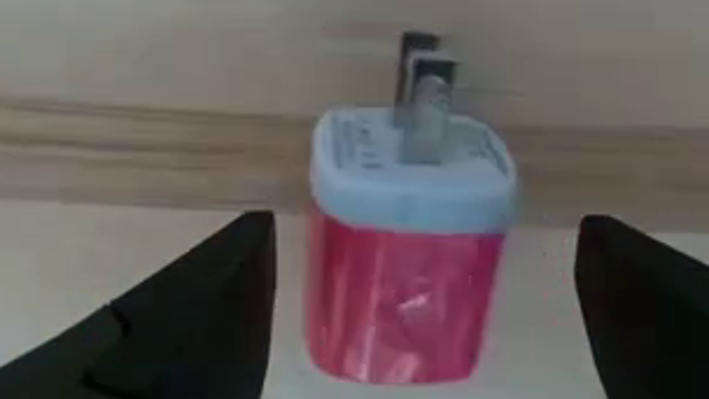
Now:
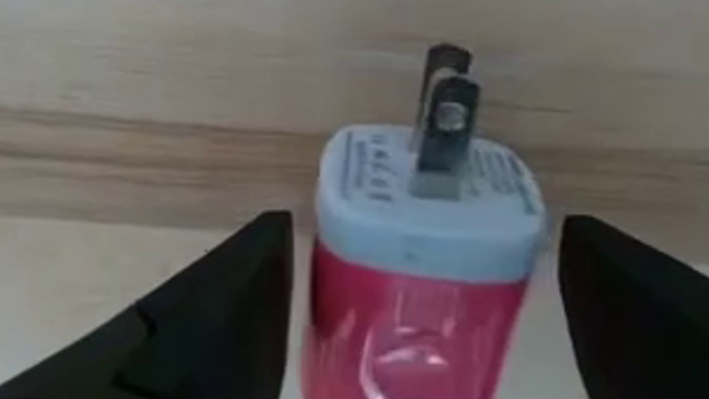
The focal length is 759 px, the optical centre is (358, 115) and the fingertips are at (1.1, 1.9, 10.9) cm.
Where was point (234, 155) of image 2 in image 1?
[225, 138]
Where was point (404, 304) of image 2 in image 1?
[396, 260]
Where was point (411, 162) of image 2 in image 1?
[396, 135]
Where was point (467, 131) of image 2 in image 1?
[446, 105]
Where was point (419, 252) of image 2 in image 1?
[408, 212]
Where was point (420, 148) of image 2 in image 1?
[403, 123]
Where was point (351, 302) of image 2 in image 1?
[347, 261]
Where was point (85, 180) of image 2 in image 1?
[86, 165]
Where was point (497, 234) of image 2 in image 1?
[478, 193]
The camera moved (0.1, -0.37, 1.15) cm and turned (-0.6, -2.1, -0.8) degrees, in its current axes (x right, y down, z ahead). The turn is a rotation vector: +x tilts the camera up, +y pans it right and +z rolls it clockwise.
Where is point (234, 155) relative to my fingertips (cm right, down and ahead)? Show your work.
In image 1: (225, 138)
Lens distortion: small
Without the rotation = (225, 138) rotated by (0.6, 2.1, 0.8) degrees = (253, 128)
Shift in y = 128 − 155 = -27 px
Pixels from centre = 128 − 115 = 13 px
Depth = (focal length × move down − pixels from centre × move ahead) / shift = (759 × (-0.37) − 13 × 1.15) / (-27) = (-280.83 − 14.95) / (-27) = -295.78 / (-27) = 11.0 cm
Right of the camera = (x − centre x) × depth / focal length = (234 − 358) × 11.0 / 759 = -1.8 cm
Down from the camera = (y − centre y) × depth / focal length = (155 − 115) × 11.0 / 759 = 0.6 cm
From the fingertips = (right, down, depth) − fingertips = (-1.8, 0.6, 11.0) − (1.1, 1.9, 10.9) = (-2.9, -1.3, 0.1) cm
Between the fingers? maybe
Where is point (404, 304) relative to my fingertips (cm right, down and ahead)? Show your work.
In image 1: (396, 260)
Lens distortion: small
Without the rotation = (396, 260) rotated by (0.6, 2.1, 0.8) degrees = (422, 253)
Shift in y = 253 − 304 = -51 px
Pixels from centre = 253 − 115 = 138 px
Depth = (focal length × move down − pixels from centre × move ahead) / shift = (759 × (-0.37) − 138 × 1.15) / (-51) = (-280.83 − 158.7) / (-51) = -439.53 / (-51) = 8.6 cm
Right of the camera = (x − centre x) × depth / focal length = (404 − 358) × 8.6 / 759 = 0.5 cm
Down from the camera = (y − centre y) × depth / focal length = (304 − 115) × 8.6 / 759 = 2.1 cm
From the fingertips = (right, down, depth) − fingertips = (0.5, 2.1, 8.6) − (1.1, 1.9, 10.9) = (-0.6, 0.2, -2.3) cm
Between the fingers? yes
